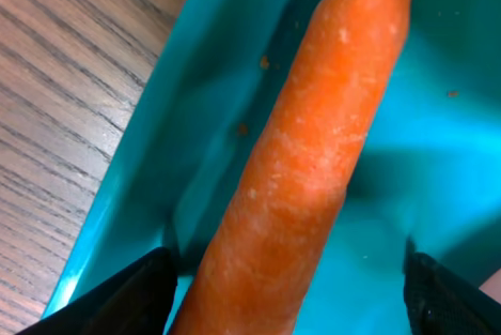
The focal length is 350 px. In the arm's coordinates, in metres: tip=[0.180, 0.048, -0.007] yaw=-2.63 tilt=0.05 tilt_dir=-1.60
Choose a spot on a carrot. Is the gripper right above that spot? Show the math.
Carrot: at (244, 298)
Going straight down, the gripper lands at: (287, 256)
Offset right in the picture ≈ -0.009 m
Offset up in the picture ≈ 0.012 m, after correcting for the viewing angle (in raw pixels, the point is below the landing spot)
Picture right, in the arm's axes = (cos(yaw), sin(yaw)) = (cos(-2.63), sin(-2.63)) = (-0.872, -0.490)
Picture up, in the arm's axes = (-sin(yaw), cos(yaw)) = (0.490, -0.872)
Move = offset right · picture right + offset up · picture up = -0.009 · (-0.872, -0.490) + 0.012 · (0.490, -0.872) = (0.014, -0.006) m
Goal = tip + move = (0.180, 0.048) + (0.014, -0.006) = (0.194, 0.042) m
Length of the move = √(0.014² + (-0.006)²) = 0.015 m
Lined up (within 0.02 m)? 0.015 < 0.02, so yes
